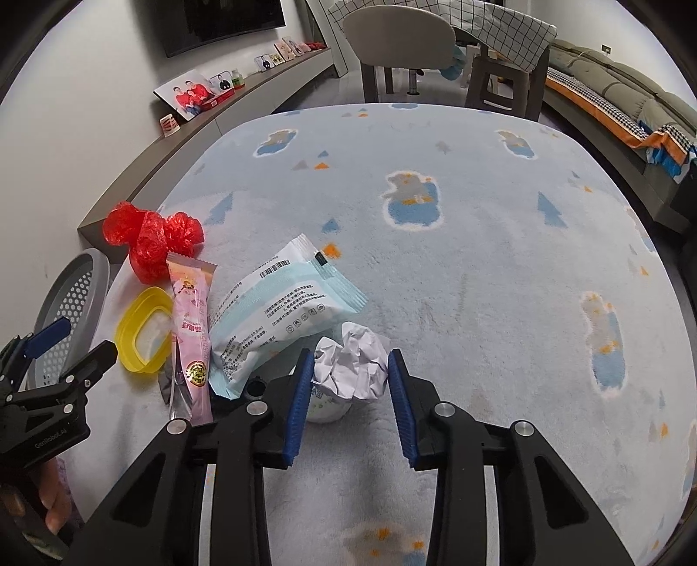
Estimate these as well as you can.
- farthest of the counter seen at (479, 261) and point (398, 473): The counter seen at (479, 261)
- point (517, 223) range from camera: 0.204 metres
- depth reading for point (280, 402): 0.083 metres
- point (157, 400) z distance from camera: 0.155 metres
